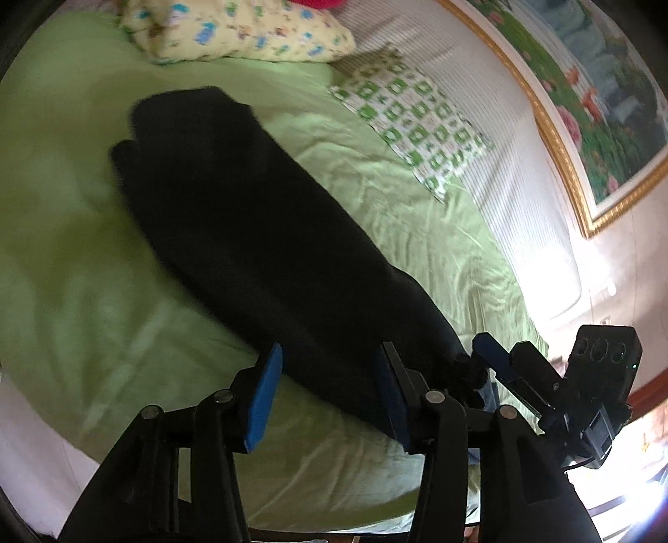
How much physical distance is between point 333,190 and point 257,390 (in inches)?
9.59

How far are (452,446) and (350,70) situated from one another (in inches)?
27.16

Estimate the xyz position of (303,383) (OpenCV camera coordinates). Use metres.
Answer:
(-0.016, 0.065, 0.149)

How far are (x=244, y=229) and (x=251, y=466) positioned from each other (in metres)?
0.139

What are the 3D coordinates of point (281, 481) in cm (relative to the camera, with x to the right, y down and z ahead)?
(-2.8, 12.2, 11.6)

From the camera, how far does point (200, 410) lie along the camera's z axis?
6.5cm

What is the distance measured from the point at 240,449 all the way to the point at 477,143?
69.0 cm

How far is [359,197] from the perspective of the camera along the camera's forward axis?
310mm

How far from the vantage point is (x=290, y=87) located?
1.086 feet

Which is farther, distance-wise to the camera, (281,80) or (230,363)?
(281,80)

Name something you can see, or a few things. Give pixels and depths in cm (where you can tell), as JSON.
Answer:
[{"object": "green sheet", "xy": [84, 293]}, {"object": "black pants", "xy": [250, 234], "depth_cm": 14.7}]

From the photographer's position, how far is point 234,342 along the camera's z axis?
13.4cm

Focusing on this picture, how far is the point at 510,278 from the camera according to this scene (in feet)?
2.241

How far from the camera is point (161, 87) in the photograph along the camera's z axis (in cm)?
16.0

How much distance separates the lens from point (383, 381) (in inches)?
3.84

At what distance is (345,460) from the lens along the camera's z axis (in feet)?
0.488

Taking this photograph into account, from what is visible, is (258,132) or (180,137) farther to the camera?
(258,132)

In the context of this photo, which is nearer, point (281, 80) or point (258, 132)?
point (258, 132)
